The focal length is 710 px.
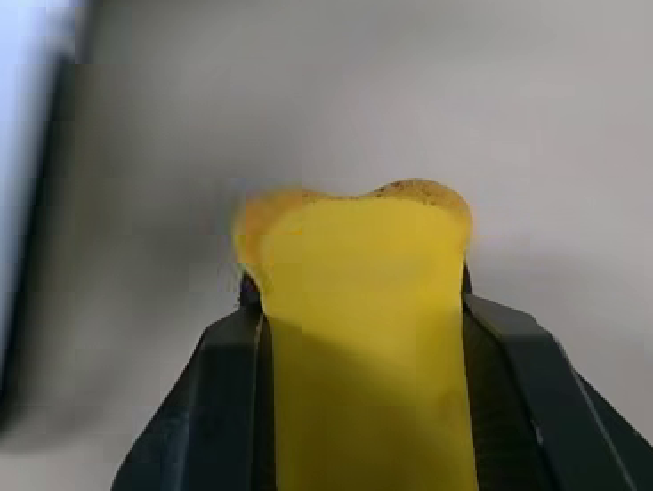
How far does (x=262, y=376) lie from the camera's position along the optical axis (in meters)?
0.082

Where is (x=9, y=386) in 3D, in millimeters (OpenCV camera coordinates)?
(-64, 29, 139)

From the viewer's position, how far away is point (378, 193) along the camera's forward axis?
0.103 meters

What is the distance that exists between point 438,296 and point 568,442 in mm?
33

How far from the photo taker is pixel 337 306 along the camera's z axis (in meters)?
0.094

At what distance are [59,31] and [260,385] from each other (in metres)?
0.074

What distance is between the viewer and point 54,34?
11.6 cm

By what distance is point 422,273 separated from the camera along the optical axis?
3.83 inches

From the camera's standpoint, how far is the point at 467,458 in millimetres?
89

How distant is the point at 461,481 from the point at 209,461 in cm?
3.7

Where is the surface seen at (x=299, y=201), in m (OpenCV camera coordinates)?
(-0.004, -0.006, 0.099)

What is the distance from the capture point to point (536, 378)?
2.91 inches

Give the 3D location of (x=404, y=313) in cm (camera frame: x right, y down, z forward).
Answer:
(1.0, 0.9, 9.5)

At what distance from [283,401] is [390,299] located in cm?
2.0

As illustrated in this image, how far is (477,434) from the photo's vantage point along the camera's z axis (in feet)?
0.286

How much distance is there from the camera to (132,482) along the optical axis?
0.212 ft

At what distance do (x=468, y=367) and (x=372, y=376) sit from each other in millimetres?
12
